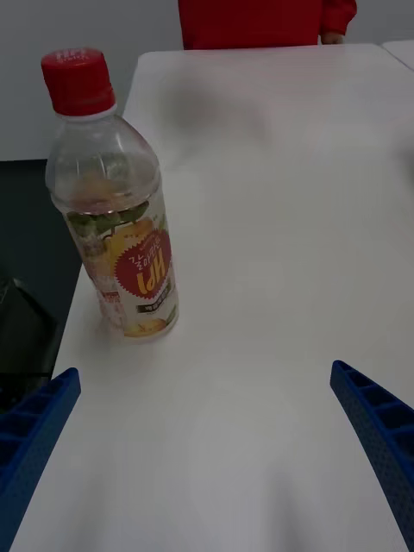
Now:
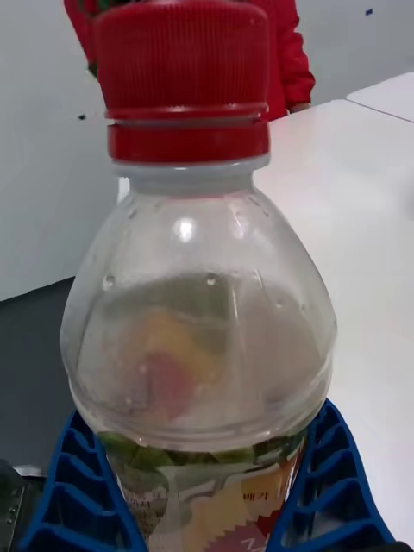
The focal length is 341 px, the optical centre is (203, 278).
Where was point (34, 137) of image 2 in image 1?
out of view
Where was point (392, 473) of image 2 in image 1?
[306, 309]
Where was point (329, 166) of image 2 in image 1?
[339, 98]
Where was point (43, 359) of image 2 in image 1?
[13, 229]
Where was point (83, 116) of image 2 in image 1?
out of view
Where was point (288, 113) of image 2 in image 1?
[318, 42]
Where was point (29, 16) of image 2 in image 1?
out of view
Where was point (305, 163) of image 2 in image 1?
[319, 90]
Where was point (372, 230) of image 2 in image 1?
[355, 158]
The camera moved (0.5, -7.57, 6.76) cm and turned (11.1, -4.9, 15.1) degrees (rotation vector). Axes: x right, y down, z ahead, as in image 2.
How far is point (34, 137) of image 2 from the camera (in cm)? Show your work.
Match in image 1: out of view, so can't triangulate
Depth by eye: about 141.3 cm
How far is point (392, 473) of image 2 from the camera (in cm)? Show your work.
Match in image 1: (306, 309)
Lens distortion: small
Without the rotation = (306, 309) rotated by (-11.1, 4.9, -15.1) degrees = (356, 345)
Disparity in y = 345 - 473 = -128 px
Pixels from centre = 345 - 278 = 67 px
Depth = (focal length * move down - pixels from centre * move ahead) / disparity = (341 * (-7.57) - 67 * 6.76) / (-128) = (-2581.37 - 452.92) / (-128) = -3034.29 / (-128) = 23.7 cm
